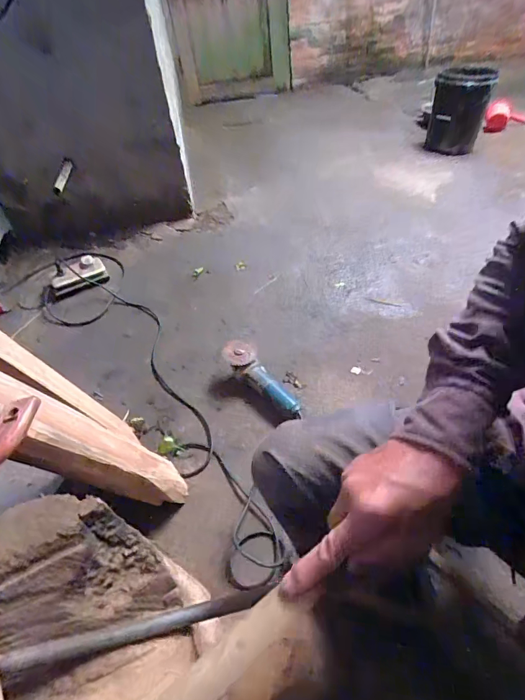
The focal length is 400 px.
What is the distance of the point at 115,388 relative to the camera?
1188 mm

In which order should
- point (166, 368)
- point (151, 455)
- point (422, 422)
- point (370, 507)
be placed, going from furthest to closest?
point (166, 368)
point (151, 455)
point (422, 422)
point (370, 507)

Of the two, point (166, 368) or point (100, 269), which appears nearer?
point (166, 368)

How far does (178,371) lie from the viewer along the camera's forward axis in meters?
1.229

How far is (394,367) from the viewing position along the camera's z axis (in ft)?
3.808

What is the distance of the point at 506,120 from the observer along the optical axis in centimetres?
216.4

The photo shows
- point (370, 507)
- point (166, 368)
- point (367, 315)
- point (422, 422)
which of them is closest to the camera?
point (370, 507)

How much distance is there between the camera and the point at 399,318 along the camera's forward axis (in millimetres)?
1333

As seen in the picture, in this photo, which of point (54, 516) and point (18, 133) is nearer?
point (54, 516)

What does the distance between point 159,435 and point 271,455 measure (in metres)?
0.632

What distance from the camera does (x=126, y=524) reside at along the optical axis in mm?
538

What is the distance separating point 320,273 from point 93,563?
1.235 m

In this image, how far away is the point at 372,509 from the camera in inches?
11.82

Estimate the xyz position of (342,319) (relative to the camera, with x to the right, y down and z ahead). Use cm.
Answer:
(26.9, -10.3, 135.0)

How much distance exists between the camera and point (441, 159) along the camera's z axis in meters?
2.147

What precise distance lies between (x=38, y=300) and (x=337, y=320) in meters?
1.056

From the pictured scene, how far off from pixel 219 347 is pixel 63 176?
33.24 inches

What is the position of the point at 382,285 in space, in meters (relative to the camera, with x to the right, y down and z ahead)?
(0.436, -0.236, 1.464)

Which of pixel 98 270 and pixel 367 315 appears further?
pixel 98 270

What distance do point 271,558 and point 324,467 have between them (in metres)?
0.458

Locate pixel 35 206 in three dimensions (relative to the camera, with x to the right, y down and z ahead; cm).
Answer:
(-85.9, -54.3, 152.2)

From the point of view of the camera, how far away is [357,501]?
30.7 cm

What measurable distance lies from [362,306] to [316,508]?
1008mm
